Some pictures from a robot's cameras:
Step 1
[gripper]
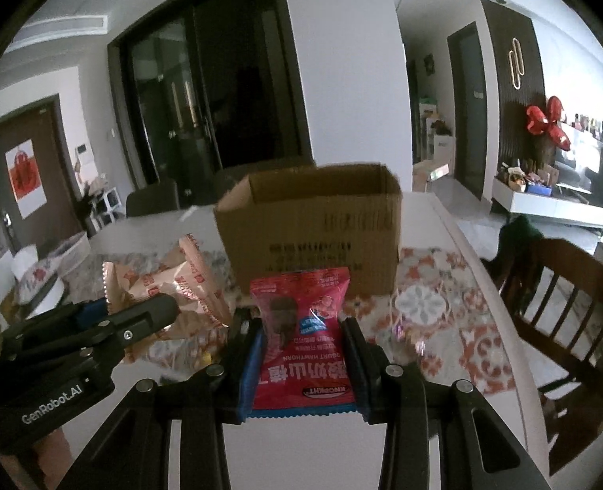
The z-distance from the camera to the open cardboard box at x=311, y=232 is 285 millimeters.
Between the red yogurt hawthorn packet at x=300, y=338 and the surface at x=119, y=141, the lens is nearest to the red yogurt hawthorn packet at x=300, y=338.
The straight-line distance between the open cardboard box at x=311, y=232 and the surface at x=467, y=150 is 3371 millimeters.
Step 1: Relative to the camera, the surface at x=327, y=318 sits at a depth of 107 millimeters.
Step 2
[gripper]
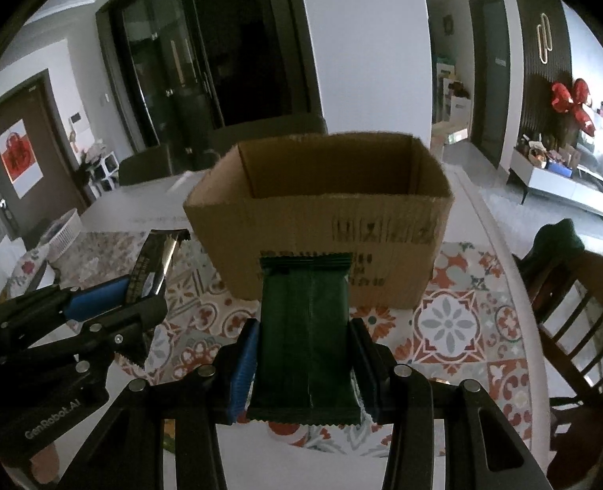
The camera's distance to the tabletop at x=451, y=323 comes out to 229 millimeters.
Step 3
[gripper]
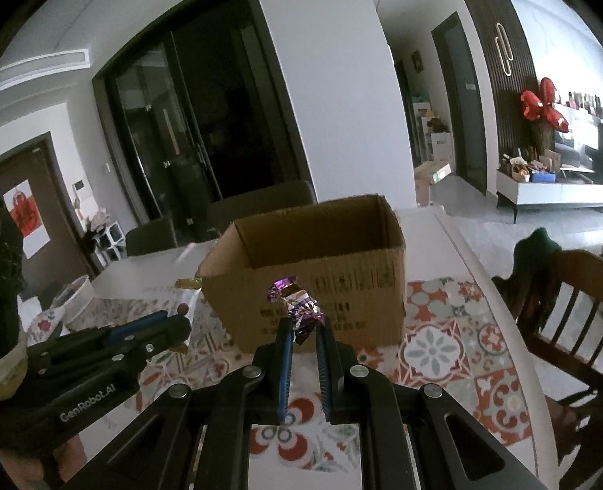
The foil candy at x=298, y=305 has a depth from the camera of 123 millimeters.
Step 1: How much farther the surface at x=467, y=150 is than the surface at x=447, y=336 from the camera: 2276 millimeters.
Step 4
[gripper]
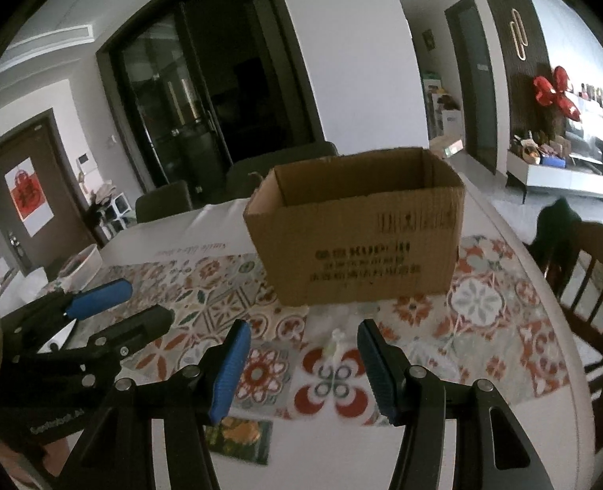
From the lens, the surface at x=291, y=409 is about 210 millimeters away.
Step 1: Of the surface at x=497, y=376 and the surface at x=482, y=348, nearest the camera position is the surface at x=497, y=376.
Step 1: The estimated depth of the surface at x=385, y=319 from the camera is 289 millimeters.
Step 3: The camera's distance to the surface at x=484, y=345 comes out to 226 millimeters.
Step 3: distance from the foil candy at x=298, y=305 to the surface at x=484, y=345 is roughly 274 millimeters
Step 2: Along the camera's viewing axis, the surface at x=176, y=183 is 676 millimeters out.
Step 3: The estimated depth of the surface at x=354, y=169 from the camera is 1327 millimeters.
